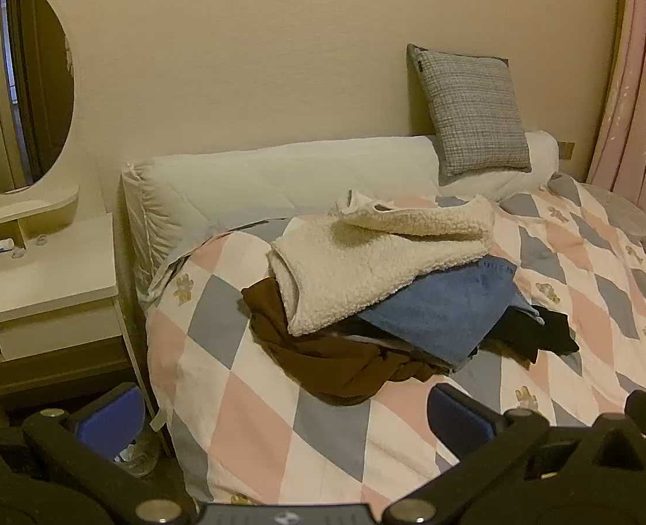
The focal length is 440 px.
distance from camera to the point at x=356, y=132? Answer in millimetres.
Roughly 1253 millimetres
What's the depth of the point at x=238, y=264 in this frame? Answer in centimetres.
Roughly 84.2 centimetres
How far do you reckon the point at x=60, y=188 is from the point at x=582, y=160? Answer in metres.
Roughly 2.184 metres
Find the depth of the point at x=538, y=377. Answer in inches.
Roughly 28.8 inches
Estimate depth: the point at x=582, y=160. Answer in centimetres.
Roughly 184.7 centimetres
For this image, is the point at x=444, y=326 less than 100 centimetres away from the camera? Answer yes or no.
Yes
